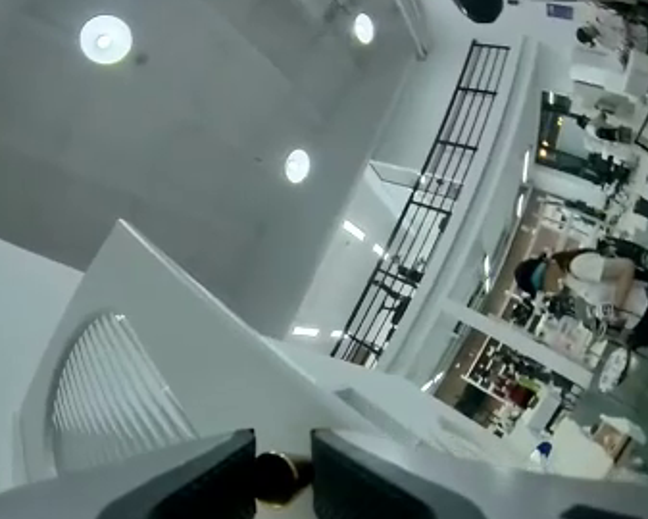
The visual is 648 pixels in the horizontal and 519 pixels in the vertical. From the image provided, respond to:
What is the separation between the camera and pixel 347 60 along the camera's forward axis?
5.58 m

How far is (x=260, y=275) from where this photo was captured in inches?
237.03

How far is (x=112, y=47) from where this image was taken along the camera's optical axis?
2.36 metres

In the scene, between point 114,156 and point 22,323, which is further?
point 114,156

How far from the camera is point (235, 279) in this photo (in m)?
5.61

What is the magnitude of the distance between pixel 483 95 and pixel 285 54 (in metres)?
3.64

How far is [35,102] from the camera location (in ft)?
7.96

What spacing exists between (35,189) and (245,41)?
3929 mm

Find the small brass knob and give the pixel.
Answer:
(277, 475)

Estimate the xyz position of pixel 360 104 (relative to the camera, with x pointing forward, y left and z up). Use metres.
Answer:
(6.227, -0.874, 3.469)

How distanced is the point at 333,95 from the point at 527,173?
4.24 m

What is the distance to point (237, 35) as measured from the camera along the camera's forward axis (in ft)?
13.14

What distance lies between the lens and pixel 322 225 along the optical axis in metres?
6.57

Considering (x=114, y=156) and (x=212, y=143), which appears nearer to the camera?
(x=114, y=156)

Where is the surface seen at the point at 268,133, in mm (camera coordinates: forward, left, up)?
(5036, 964, 2308)

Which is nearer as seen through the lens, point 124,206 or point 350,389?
point 350,389

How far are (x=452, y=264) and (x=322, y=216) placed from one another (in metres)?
3.04

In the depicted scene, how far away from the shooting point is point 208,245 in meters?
4.92
